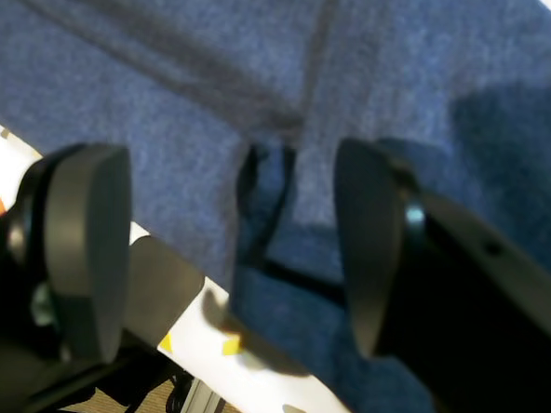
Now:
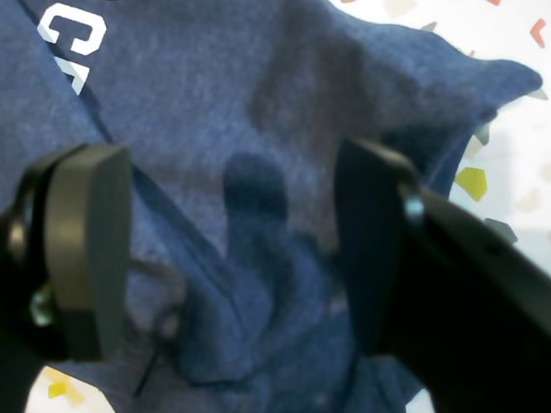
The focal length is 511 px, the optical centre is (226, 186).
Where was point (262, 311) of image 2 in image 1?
hidden
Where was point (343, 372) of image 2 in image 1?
out of view
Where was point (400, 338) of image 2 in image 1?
on the gripper
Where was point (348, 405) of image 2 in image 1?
out of view
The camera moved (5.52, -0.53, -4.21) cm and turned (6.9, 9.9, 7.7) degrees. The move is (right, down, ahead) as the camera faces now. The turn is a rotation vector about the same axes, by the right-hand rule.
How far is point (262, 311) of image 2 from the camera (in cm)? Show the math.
In image 1: hidden, so can't triangulate
Depth ≈ 20.6 cm
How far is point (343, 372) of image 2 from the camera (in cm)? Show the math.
In image 1: out of view, so can't triangulate
Depth ≈ 19.7 cm
